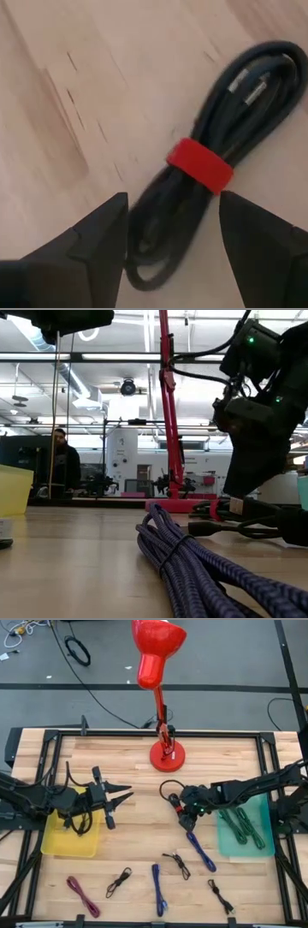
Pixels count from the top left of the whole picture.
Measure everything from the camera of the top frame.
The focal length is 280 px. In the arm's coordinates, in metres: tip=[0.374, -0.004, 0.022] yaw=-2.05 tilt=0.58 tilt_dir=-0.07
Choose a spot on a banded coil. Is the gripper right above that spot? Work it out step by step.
Banded coil: pixel (221, 185)
Going straight down, the gripper lands at: (180, 202)
Offset right in the image ≈ 0.017 m
Offset up in the image ≈ 0.007 m
Image right, in the arm's axes = (cos(yaw), sin(yaw)) = (cos(-2.05), sin(-2.05)) = (-0.461, -0.887)
Image up, in the arm's axes = (-sin(yaw), cos(yaw)) = (0.887, -0.461)
Move = offset right × image right + offset up × image up = 0.017 × (-0.461, -0.887) + 0.007 × (0.887, -0.461) = (-0.002, -0.018) m
Goal = tip + move = (0.374, -0.004) + (-0.002, -0.018) = (0.372, -0.022) m
Distance to move = √((-0.002)² + (-0.018)²) = 0.018 m
Lined up (within 0.02 m)? 0.018 < 0.02, so yes
